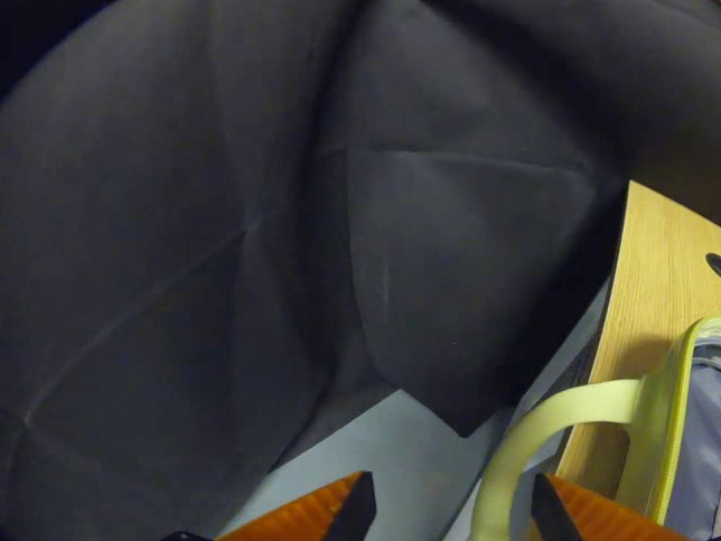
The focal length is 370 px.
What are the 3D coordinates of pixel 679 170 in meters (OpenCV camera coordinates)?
(0.424, -0.191, 0.341)

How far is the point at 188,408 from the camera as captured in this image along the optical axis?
0.414 metres

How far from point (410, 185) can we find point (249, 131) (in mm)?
262

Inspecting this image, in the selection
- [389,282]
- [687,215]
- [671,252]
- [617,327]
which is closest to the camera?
[617,327]

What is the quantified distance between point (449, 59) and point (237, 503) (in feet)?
3.031

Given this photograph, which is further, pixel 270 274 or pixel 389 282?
pixel 389 282

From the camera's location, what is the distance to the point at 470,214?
1.742ft

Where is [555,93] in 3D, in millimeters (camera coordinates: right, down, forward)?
(242, -297, 392)

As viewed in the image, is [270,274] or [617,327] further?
[270,274]

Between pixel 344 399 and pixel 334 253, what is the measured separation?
1.078ft

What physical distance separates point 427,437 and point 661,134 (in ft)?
2.408

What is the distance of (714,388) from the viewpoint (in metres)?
0.134

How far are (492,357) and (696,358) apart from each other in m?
0.487

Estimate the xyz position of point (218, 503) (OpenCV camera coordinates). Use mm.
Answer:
(-309, 461, 505)

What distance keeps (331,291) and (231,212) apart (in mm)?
240

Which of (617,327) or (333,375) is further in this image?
(333,375)

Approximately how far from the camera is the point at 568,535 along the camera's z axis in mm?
65

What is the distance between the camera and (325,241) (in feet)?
1.709

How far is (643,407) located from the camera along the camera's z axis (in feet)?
0.373

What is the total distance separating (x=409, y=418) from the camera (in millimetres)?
669

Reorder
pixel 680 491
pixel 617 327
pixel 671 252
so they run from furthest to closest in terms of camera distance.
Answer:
pixel 671 252, pixel 617 327, pixel 680 491

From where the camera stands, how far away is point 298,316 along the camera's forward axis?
522mm

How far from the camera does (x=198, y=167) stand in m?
0.325
